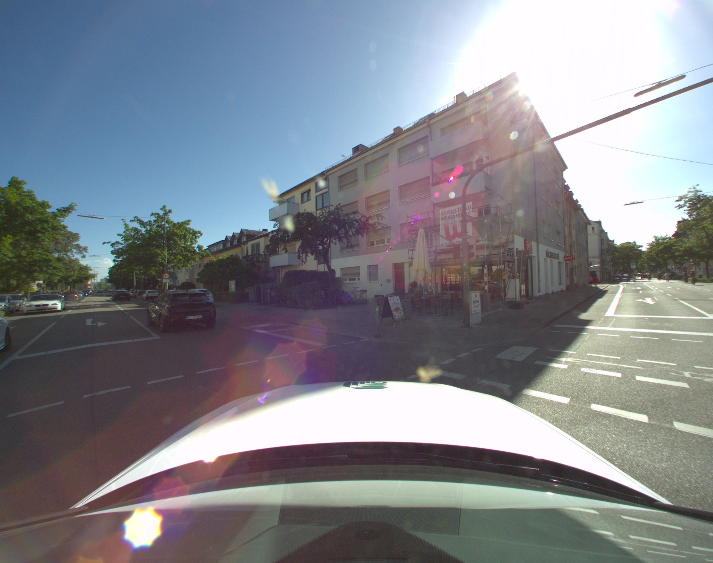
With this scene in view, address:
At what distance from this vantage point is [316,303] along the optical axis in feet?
51.2

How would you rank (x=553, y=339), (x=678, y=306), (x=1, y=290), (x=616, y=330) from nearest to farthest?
(x=553, y=339) < (x=616, y=330) < (x=678, y=306) < (x=1, y=290)

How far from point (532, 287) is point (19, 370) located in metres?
22.3

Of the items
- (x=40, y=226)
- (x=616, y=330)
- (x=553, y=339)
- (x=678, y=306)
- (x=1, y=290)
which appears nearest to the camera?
(x=553, y=339)

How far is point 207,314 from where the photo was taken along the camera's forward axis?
989 cm

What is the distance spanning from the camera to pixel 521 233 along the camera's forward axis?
50.1 ft

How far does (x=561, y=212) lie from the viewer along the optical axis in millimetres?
25446

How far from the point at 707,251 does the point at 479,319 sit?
52882 millimetres

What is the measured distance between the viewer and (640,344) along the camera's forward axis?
21.4 ft

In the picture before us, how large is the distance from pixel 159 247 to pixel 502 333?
32738 millimetres

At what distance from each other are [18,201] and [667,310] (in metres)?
37.0

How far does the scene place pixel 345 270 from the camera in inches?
968

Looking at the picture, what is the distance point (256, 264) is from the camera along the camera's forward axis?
117 ft

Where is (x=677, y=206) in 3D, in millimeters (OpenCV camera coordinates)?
(44269, -10102, 37350)

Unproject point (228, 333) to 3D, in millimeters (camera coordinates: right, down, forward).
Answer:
(-4736, 1885, 9496)

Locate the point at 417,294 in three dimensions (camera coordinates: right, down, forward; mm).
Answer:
(3013, 784, 14425)

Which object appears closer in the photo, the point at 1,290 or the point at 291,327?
the point at 291,327

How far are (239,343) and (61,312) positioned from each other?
24.0 metres

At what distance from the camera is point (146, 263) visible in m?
28.4

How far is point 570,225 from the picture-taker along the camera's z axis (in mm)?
28483

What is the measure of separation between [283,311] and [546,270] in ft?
63.7

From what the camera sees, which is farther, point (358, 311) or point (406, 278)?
point (406, 278)

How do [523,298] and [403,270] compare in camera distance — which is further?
[403,270]
